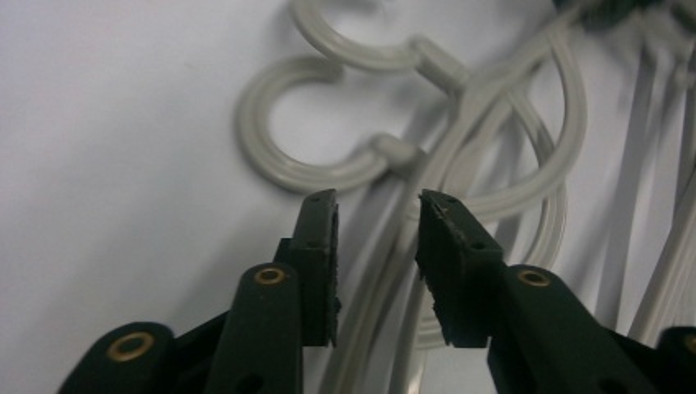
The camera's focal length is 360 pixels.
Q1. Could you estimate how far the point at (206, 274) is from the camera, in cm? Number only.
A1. 12.4

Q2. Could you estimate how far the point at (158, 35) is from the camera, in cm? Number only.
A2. 15.1

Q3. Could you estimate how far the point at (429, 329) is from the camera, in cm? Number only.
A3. 12.9

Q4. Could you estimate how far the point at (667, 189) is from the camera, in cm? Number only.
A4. 18.1

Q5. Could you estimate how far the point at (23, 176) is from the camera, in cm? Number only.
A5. 12.3

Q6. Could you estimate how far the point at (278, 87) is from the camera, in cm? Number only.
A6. 15.1

